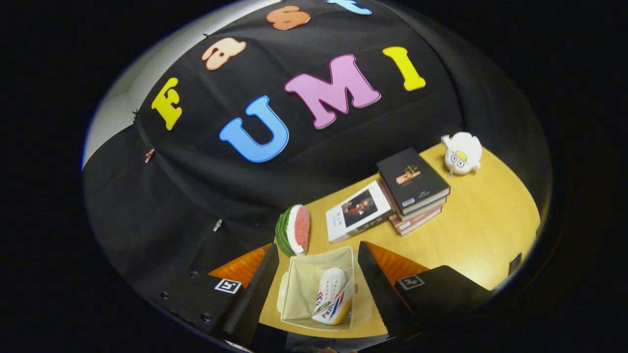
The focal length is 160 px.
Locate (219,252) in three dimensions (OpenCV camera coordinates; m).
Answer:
(-0.624, 0.503, 0.780)

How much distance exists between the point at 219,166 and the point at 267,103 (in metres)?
0.507

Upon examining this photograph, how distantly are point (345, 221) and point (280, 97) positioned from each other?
69.2cm

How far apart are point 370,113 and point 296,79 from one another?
40.6 centimetres

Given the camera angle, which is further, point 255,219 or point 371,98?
point 255,219

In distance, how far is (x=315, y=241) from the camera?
653mm

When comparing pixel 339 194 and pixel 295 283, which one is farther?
pixel 339 194

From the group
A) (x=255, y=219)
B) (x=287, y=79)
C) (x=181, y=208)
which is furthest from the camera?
(x=255, y=219)

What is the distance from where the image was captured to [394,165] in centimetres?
57.7

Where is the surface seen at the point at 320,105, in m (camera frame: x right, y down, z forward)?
(0.008, -0.416, 0.676)

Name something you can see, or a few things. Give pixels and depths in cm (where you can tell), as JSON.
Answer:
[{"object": "white plush toy", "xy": [462, 153]}, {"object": "yellow table", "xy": [481, 230]}, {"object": "watermelon slice toy", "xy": [293, 230], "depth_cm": 61.8}, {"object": "storage box", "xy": [299, 287], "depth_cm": 38.3}, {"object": "open booklet", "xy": [357, 211], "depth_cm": 58.6}]

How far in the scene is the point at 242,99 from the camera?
2.072 feet

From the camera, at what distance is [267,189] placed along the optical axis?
92.5 cm

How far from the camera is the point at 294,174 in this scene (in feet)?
2.990

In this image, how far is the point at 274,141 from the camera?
0.782m

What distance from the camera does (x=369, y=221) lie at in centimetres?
51.3

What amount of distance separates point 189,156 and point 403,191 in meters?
1.131

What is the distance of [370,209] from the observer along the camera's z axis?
54.1 centimetres
